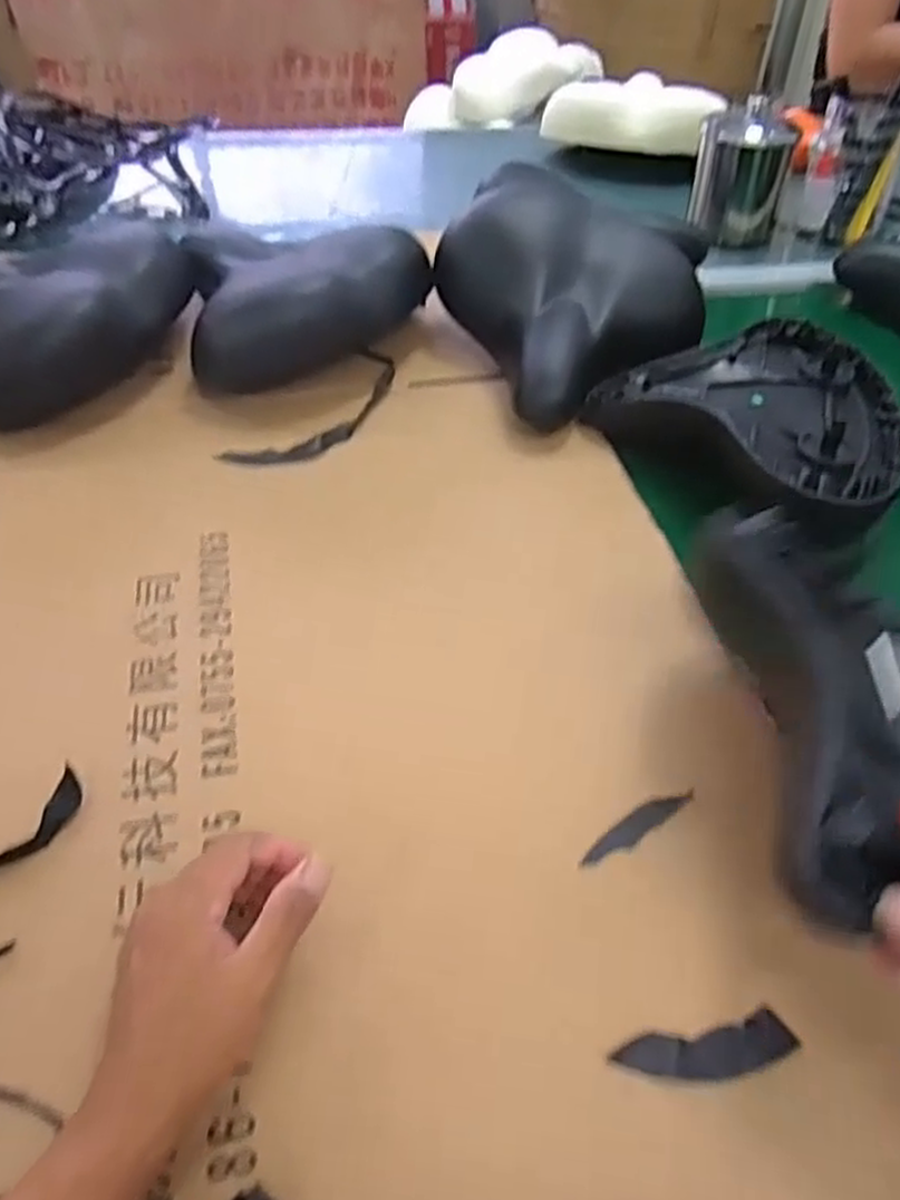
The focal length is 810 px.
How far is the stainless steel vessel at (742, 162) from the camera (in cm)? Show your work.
Edges: (760, 95), (718, 247)
Real size ≈ 18.5 cm
Apparent size = √((760 − 718)² + (247 − 95)²) = 158 px
Depth = focal length × real size ÷ apparent size = 810 × 18.5 ÷ 158 = 94.8 cm
